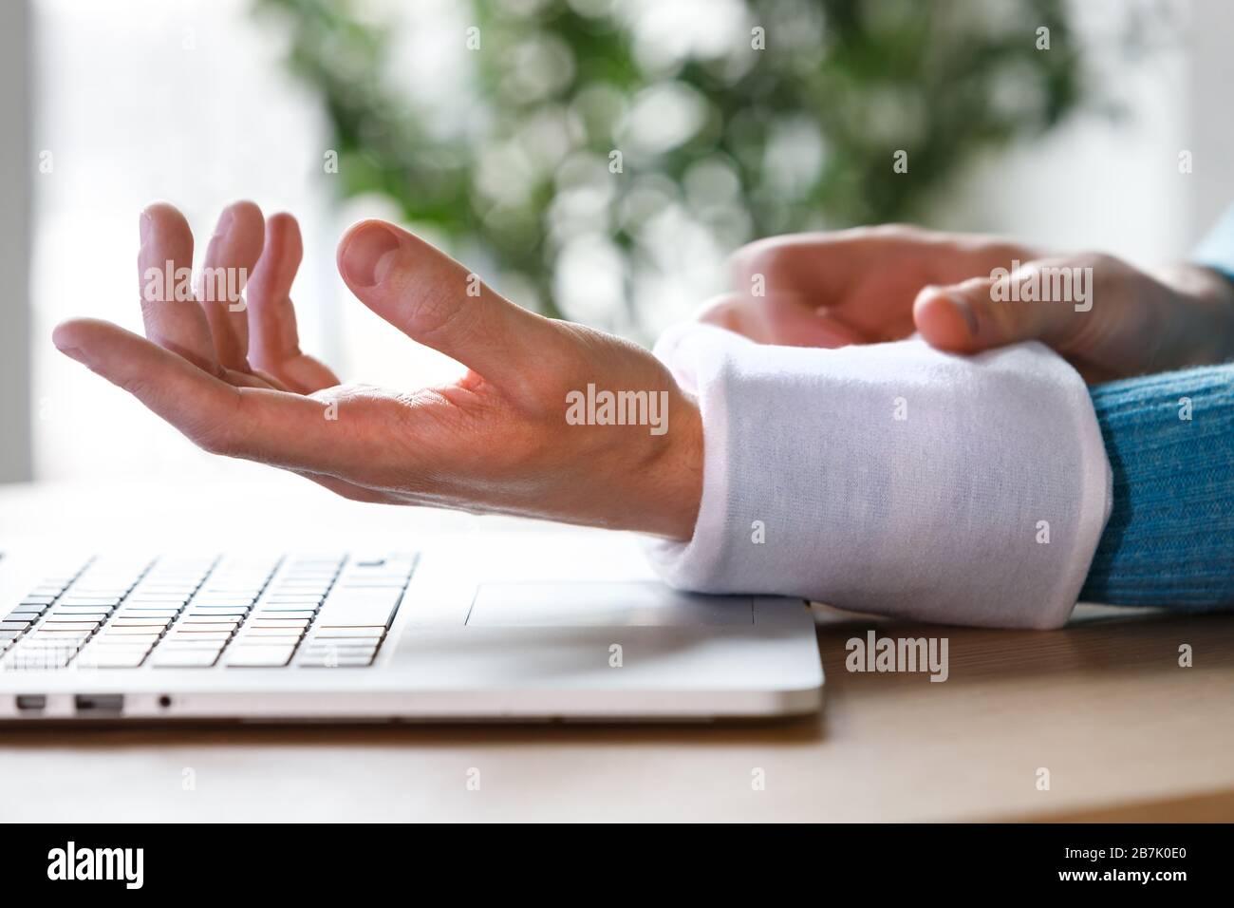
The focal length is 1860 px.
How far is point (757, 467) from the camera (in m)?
0.46
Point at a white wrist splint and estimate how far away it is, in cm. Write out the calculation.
Position in the image: (892, 477)
Endpoints: (707, 455), (1107, 506)
Size in pixels = sqrt((1107 - 707)**2 + (506 - 455)**2) = 403 px
Real size ~ 10.1 cm
Depth = focal length * real size / size in pixels = 1860 * 10.1 / 403 = 46.6 cm
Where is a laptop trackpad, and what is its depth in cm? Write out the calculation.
Position in the image: (603, 605)
Endpoints: (472, 603), (753, 608)
Size in pixels = sqrt((753 - 472)**2 + (608 - 603)**2) = 281 px
Real size ~ 7.3 cm
Depth = focal length * real size / size in pixels = 1860 * 7.3 / 281 = 48.3 cm
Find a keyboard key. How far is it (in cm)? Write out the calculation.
Position in the image: (361, 608)
Endpoints: (321, 613), (398, 603)
Size in pixels = sqrt((398 - 321)**2 + (613 - 603)**2) = 78 px
Real size ~ 1.9 cm
Depth = focal length * real size / size in pixels = 1860 * 1.9 / 78 = 45.3 cm
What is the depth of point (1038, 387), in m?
0.48
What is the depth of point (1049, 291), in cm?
53.6
